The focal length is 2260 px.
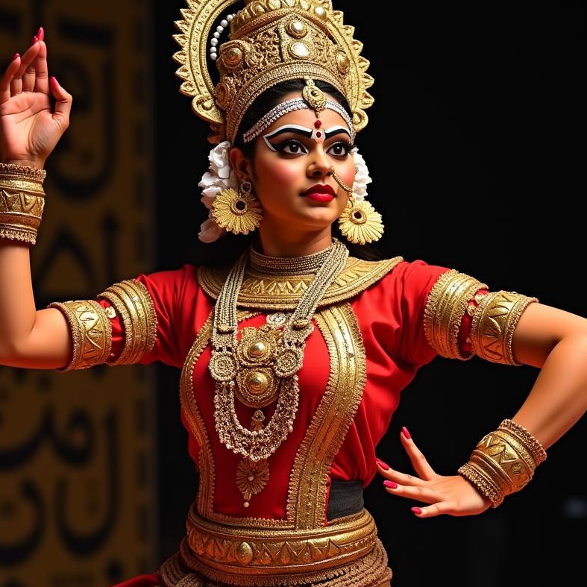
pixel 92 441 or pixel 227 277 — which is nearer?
pixel 227 277

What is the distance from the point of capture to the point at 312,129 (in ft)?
14.2

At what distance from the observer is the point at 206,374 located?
434 centimetres

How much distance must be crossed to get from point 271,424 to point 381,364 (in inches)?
11.0

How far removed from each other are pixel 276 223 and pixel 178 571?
722mm

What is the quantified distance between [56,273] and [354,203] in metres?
3.90

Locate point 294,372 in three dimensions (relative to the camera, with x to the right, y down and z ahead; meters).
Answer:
(0.00, 0.15, 4.19)

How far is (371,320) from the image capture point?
434 cm

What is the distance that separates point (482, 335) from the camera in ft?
13.7

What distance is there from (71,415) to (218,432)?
13.6 feet

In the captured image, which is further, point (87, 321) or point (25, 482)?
point (25, 482)

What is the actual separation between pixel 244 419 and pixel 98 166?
4.30m

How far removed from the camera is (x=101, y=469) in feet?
27.7

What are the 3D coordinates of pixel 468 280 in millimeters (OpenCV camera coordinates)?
(334, -24, 4326)

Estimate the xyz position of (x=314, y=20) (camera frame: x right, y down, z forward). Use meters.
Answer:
(0.04, -0.55, 4.54)

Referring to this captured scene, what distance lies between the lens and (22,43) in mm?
8145

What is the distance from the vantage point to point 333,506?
14.1ft

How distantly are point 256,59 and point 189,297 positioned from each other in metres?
0.51

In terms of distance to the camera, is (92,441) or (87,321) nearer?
(87,321)

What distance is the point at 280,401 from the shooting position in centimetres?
422

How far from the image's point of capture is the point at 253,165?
14.6 feet
